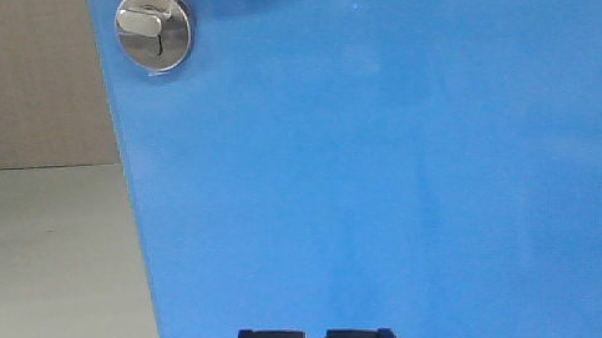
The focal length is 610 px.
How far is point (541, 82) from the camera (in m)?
0.391
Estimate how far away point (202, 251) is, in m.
0.469
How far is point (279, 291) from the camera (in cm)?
47.7
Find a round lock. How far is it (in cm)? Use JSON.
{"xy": [153, 19], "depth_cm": 38.5}
